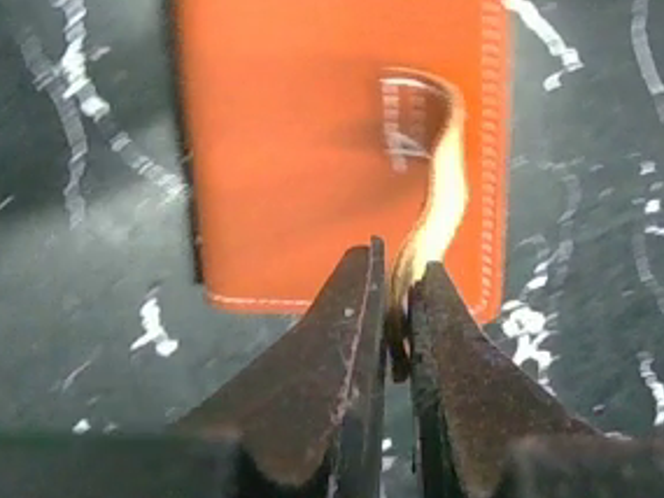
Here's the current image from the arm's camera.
The point at x=618, y=208 — depth?
Answer: 0.273 m
What is the distance between the camera and the point at x=616, y=212?
Answer: 0.273 m
distance camera the point at x=427, y=359
Answer: 0.099 m
